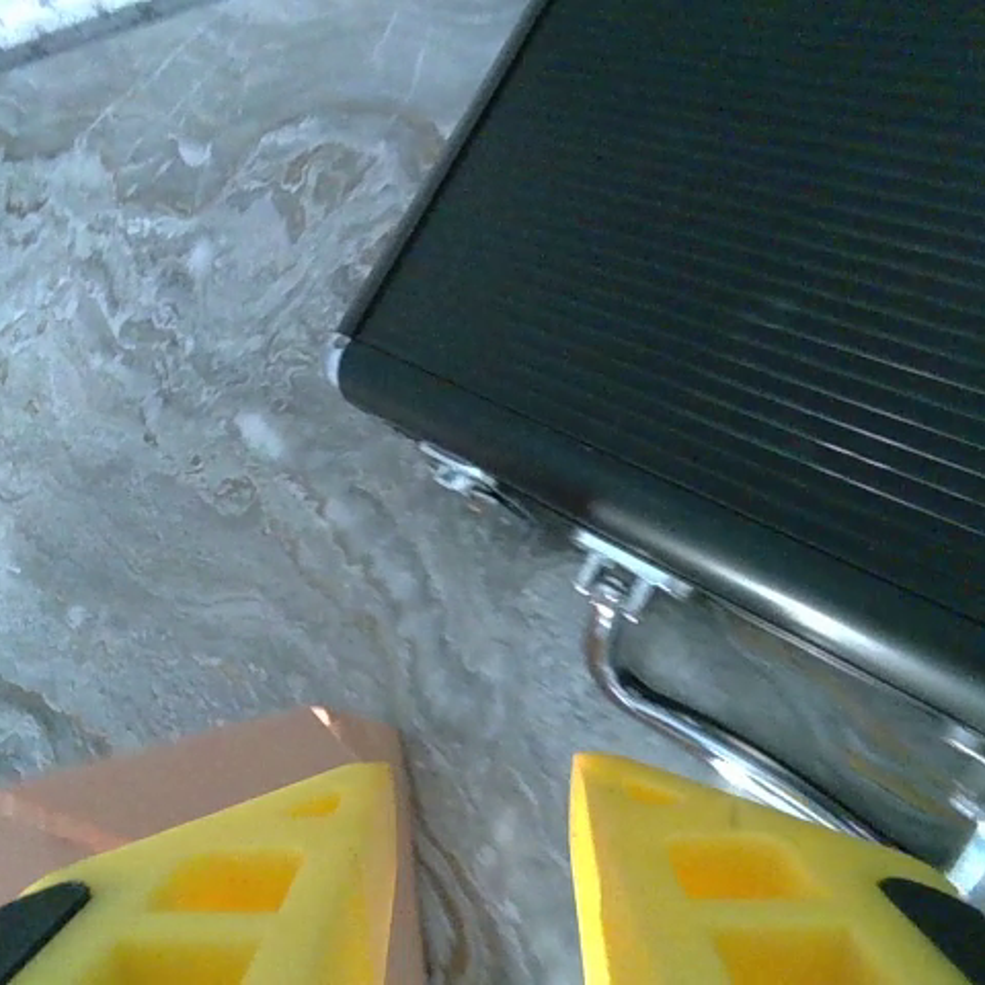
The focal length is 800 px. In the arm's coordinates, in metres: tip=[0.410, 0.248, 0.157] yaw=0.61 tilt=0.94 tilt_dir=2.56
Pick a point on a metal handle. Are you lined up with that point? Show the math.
Metal handle: pixel (715, 743)
Spot straight below the gripper: (727, 813)
Offset right in the image: about 0.001 m
Offset up in the image: about 0.016 m
Image right, in the arm's axes = (cos(yaw), sin(yaw)) = (cos(0.61), sin(0.61)) = (0.820, 0.573)
Image up, in the arm's axes = (-sin(yaw), cos(yaw)) = (-0.573, 0.820)
Move = offset right * image right + offset up * image up = 0.001 * (0.820, 0.573) + 0.016 * (-0.573, 0.820) = (-0.008, 0.014) m
Goal = tip + move = (0.410, 0.248) + (-0.008, 0.014) = (0.402, 0.262) m
Length of the move = sqrt((-0.008)^2 + 0.014^2) = 0.016 m
Lined up (within 0.02 m)? 0.016 < 0.02, so yes
